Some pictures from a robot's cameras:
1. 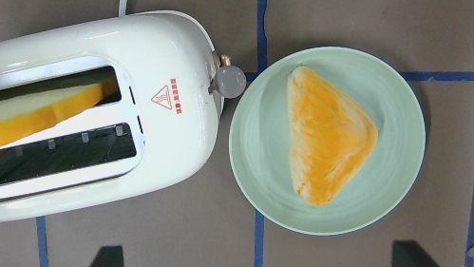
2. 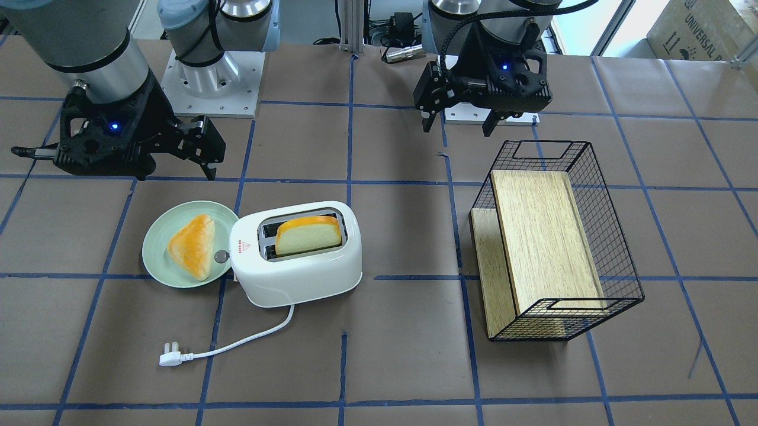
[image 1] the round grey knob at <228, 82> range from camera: 32 centimeters
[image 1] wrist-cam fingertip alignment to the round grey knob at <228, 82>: left 1 centimeter, up 5 centimeters
